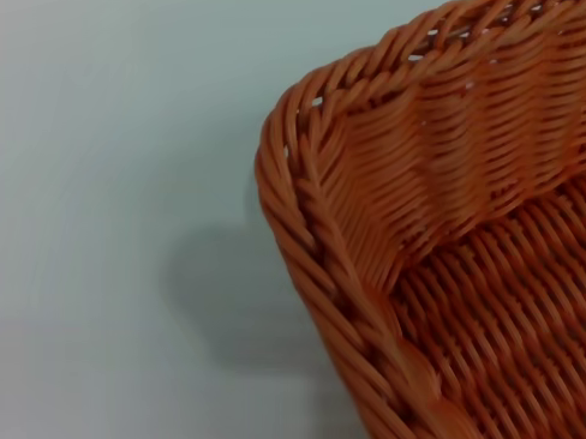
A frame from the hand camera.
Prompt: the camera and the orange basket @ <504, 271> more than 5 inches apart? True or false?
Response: true

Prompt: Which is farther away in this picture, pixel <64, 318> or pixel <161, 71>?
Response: The farther one is pixel <161, 71>.

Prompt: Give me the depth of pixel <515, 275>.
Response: 11.3 inches, roughly.

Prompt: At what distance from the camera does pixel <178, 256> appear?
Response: Its depth is about 11.0 inches.

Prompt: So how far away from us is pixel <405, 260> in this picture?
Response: It's about 11.3 inches away.

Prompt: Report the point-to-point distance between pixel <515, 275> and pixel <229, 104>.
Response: Roughly 5.3 inches.

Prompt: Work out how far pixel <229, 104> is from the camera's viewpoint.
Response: Approximately 12.1 inches.

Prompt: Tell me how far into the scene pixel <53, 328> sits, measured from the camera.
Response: About 10.5 inches from the camera.

